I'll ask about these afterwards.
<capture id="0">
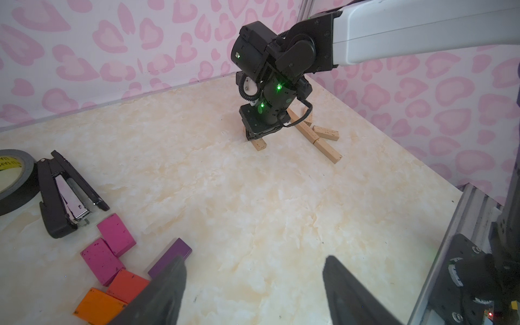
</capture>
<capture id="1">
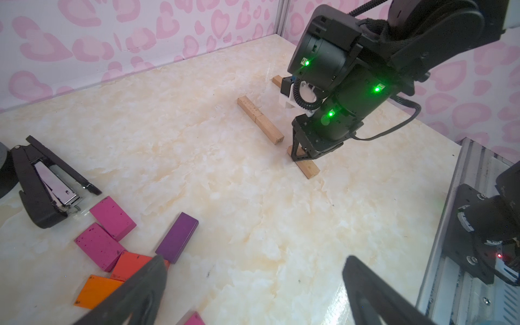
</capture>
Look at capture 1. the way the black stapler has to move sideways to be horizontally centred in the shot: right.
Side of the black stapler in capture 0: left.
